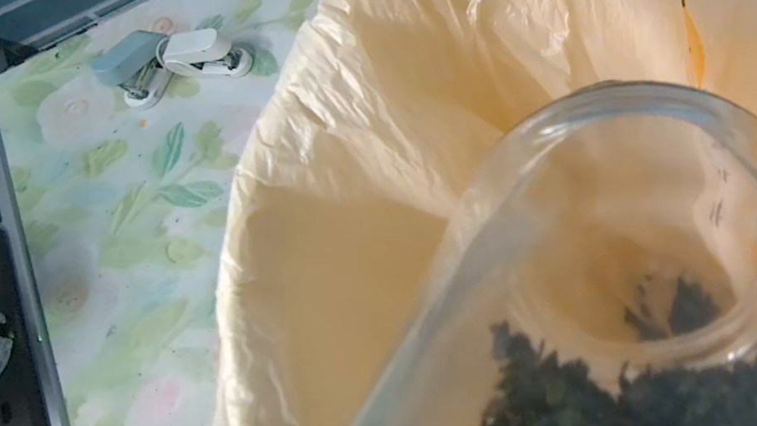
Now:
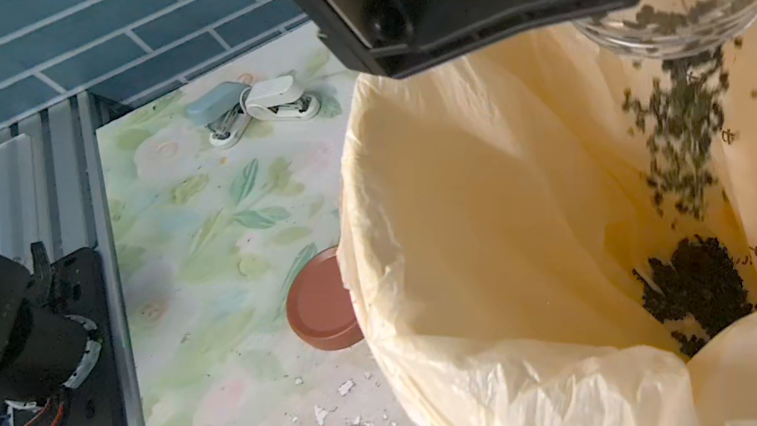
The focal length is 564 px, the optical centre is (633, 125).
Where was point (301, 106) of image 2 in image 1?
[230, 62]
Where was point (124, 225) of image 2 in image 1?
[30, 198]
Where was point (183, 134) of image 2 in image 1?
[93, 89]
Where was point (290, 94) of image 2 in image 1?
[215, 50]
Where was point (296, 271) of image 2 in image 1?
hidden
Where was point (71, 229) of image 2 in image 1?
out of view
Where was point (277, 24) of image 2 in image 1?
out of view
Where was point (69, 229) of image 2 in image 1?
out of view
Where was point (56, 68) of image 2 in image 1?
out of view
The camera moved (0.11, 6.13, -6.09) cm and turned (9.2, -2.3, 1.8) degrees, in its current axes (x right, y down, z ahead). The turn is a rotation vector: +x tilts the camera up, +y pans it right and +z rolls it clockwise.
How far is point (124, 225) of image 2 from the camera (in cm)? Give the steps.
In image 1: (30, 198)
Lens distortion: small
Corrected for the turn = (30, 198) rotated by (-9.2, 2.3, -1.8) degrees = (60, 307)
Parallax in y = 307 - 225 = 82 px
Pixels from centre = 307 - 125 = 182 px
Depth = (focal length * move down - pixels from centre * move ahead) / parallax = (564 * 6.13 - 182 * (-6.09)) / 82 = (3457.32 - (-1108.38)) / 82 = 4565.7 / 82 = 55.7 cm
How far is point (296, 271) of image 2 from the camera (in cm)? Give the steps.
In image 1: hidden, so can't triangulate
Depth ≈ 51.4 cm
